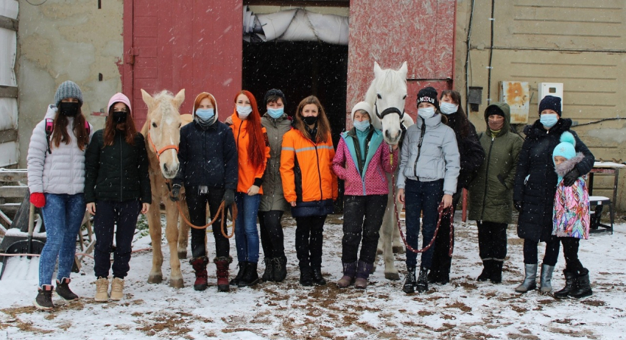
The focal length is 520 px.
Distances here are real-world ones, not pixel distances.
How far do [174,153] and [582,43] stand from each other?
23.1ft

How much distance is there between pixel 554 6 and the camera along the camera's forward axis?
322 inches

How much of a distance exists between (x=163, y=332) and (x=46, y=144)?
5.47 feet

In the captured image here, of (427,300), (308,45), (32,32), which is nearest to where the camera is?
(427,300)

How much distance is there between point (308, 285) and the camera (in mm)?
4531

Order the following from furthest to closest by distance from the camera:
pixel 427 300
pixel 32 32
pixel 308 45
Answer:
pixel 308 45, pixel 32 32, pixel 427 300

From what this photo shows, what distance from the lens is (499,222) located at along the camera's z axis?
14.9 feet

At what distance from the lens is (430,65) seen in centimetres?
782

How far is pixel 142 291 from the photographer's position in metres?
4.39

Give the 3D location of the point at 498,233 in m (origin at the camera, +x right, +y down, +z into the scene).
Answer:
(1.64, 0.56, 4.62)

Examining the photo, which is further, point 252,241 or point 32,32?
point 32,32

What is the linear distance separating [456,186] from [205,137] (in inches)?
85.9

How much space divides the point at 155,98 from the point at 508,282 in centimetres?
348

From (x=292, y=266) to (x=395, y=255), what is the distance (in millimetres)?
1342

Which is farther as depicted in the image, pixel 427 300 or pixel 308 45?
pixel 308 45

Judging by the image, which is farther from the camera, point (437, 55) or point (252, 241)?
point (437, 55)

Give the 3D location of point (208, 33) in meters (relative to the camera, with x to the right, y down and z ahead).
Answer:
(-1.57, -2.04, 7.78)

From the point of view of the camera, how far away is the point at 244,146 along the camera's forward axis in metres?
4.49

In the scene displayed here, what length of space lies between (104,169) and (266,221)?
1.40m

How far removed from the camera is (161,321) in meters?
3.66

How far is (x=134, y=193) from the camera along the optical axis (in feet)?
13.3

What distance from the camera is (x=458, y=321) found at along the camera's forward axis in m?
3.69

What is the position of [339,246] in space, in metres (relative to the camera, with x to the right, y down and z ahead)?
(0.31, 0.91, 6.23)
